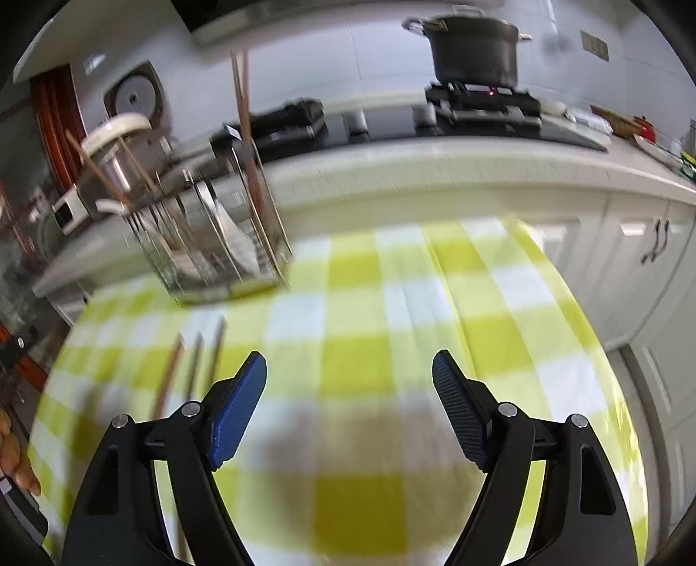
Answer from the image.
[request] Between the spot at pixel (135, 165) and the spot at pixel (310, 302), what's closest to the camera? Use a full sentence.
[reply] The spot at pixel (135, 165) and the spot at pixel (310, 302) differ in depth, and the closer of them is the spot at pixel (310, 302).
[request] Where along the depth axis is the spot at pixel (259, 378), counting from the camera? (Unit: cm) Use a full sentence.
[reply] The spot at pixel (259, 378) has a depth from the camera of 10.5 centimeters.
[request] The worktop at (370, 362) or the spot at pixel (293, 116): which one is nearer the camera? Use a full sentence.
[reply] Depth-wise, of the worktop at (370, 362) and the spot at pixel (293, 116), the nearer is the worktop at (370, 362).
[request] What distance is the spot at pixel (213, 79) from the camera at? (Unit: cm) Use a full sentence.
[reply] The spot at pixel (213, 79) is at a depth of 57.8 centimeters.
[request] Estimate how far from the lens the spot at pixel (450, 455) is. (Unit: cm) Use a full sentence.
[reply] The range from the camera to the spot at pixel (450, 455) is 13.8 centimeters.
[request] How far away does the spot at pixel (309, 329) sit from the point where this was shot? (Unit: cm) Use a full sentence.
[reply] Along the camera's viewing axis, the spot at pixel (309, 329) is 23.7 centimeters out.
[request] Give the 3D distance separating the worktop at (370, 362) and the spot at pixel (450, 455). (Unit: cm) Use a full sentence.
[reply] The distance of the worktop at (370, 362) from the spot at pixel (450, 455) is about 9.4 centimeters.
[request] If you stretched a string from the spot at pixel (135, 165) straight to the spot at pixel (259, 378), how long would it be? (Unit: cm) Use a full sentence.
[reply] distance from the spot at pixel (135, 165) to the spot at pixel (259, 378) is roughly 75.3 centimeters
